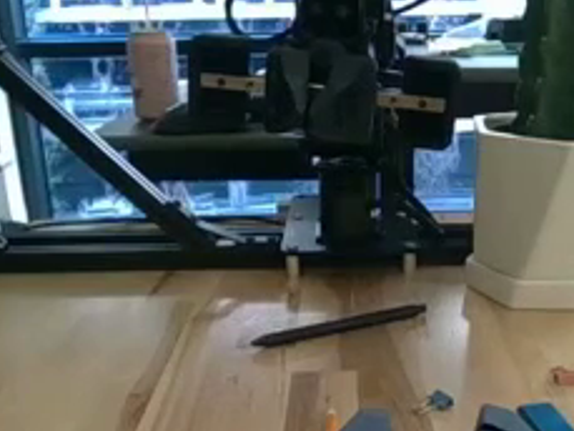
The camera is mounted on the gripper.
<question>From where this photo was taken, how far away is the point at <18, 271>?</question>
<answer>Roughly 78.5 cm from the viewpoint.</answer>
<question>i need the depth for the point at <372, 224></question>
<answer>It's 77.5 cm away.</answer>
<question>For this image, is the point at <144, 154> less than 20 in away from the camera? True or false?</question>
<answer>False.</answer>
